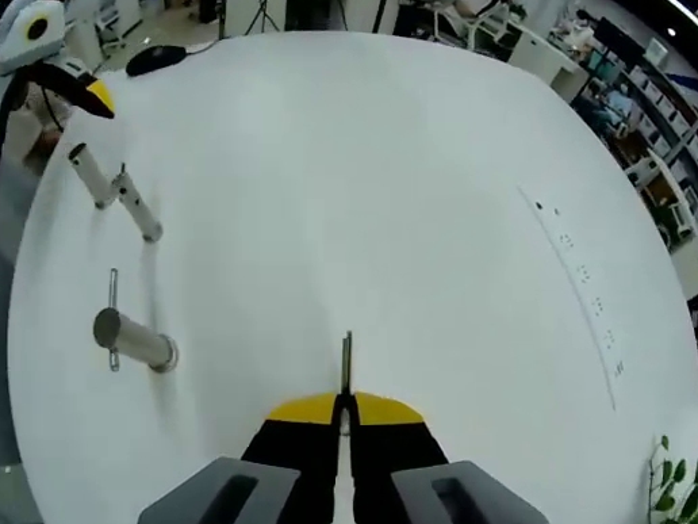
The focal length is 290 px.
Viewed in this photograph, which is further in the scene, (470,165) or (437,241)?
(470,165)

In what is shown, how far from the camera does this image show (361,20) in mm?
1412

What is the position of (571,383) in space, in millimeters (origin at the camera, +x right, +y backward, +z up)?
(206, -186, -109)

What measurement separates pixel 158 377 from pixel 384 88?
396 mm

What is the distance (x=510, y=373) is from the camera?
0.602ft

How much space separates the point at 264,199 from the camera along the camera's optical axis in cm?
21.5

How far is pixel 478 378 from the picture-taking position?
0.584 feet

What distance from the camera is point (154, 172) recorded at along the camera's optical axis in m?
0.211

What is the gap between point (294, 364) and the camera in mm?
164

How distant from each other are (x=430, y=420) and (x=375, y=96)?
0.345 meters

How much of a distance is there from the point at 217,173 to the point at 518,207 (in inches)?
11.87

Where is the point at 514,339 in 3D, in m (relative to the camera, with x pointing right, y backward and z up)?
(0.134, -0.197, -0.061)

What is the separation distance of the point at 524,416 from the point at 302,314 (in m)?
0.187

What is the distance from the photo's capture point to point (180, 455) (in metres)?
0.122

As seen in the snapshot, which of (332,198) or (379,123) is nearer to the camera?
(332,198)

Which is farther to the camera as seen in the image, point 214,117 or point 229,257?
point 214,117

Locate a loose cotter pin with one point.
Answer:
[348, 362]

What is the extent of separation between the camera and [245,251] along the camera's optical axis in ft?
0.631
